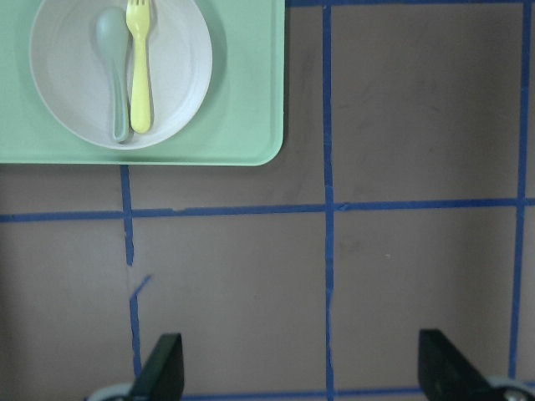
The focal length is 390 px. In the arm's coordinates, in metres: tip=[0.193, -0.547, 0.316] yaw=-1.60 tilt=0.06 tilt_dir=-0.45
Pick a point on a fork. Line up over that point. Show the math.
Fork: pixel (142, 102)
Where the gripper would land: (275, 236)
Gap right in the image ≈ -0.149 m
Gap up in the image ≈ 0.161 m
Image right, in the arm's axes = (cos(yaw), sin(yaw)) = (cos(-1.60), sin(-1.60)) = (-0.029, -1.000)
Image up, in the arm's axes = (-sin(yaw), cos(yaw)) = (1.000, -0.029)
Move = gap right × image right + gap up × image up = -0.149 × (-0.029, -1.000) + 0.161 × (1.000, -0.029) = (0.165, 0.144) m
Goal = tip + move = (0.193, -0.547) + (0.165, 0.144) = (0.358, -0.403) m
Distance to move = √(0.165² + 0.144²) = 0.219 m
Lined up before moving (within 0.02 m)? 0.219 ≥ 0.02, so no
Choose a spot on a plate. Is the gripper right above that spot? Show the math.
Plate: pixel (69, 75)
Where the gripper would land: (275, 236)
Gap right in the image ≈ -0.235 m
Gap up in the image ≈ 0.195 m
Image right, in the arm's axes = (cos(yaw), sin(yaw)) = (cos(-1.60), sin(-1.60)) = (-0.029, -1.000)
Image up, in the arm's axes = (-sin(yaw), cos(yaw)) = (1.000, -0.029)
Move = gap right × image right + gap up × image up = -0.235 × (-0.029, -1.000) + 0.195 × (1.000, -0.029) = (0.202, 0.229) m
Goal = tip + move = (0.193, -0.547) + (0.202, 0.229) = (0.395, -0.318) m
Distance to move = √(0.202² + 0.229²) = 0.305 m
Lined up (within 0.02 m)? 0.305 ≥ 0.02, so no
